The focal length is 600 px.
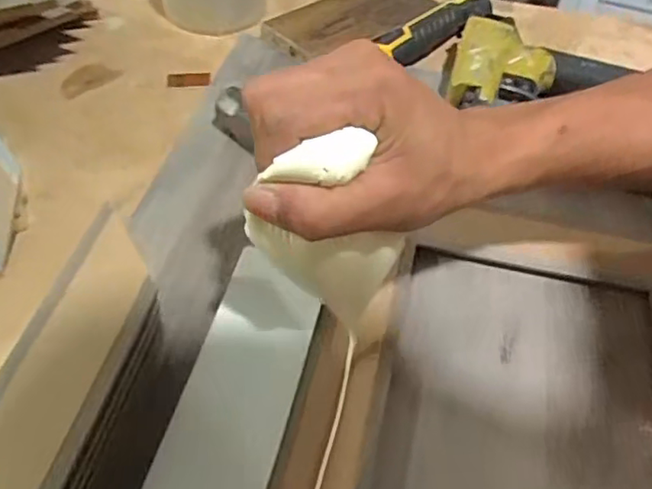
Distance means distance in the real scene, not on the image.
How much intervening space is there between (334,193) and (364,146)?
23mm

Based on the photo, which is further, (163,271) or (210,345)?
(163,271)

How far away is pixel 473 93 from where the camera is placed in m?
0.425

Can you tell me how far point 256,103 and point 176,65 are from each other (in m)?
0.277

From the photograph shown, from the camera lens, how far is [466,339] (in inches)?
13.12

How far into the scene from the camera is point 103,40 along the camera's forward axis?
507 mm

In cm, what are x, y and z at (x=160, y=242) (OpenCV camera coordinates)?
(-10.0, -0.1, 37.4)

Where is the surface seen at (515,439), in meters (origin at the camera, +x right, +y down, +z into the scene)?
(0.096, 0.099, 0.299)

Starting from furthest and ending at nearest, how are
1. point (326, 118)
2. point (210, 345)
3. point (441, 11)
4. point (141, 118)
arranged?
1. point (441, 11)
2. point (141, 118)
3. point (210, 345)
4. point (326, 118)

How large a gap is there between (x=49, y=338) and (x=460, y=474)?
0.197m

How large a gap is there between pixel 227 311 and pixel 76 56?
28.7 cm

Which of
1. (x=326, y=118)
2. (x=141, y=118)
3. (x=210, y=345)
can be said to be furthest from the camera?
(x=141, y=118)

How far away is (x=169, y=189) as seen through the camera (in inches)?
16.11

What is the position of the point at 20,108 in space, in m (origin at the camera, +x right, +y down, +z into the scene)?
(-0.221, -0.099, 0.452)

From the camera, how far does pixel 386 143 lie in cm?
24.0

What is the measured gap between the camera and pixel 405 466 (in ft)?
0.956

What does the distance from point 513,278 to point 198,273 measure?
0.192 m

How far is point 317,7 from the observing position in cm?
52.1

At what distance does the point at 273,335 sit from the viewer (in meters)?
0.324

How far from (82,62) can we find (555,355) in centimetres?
41.2

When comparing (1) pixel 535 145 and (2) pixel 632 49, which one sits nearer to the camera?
(1) pixel 535 145

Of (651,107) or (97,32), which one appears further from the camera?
(97,32)

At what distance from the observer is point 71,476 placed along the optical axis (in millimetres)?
243
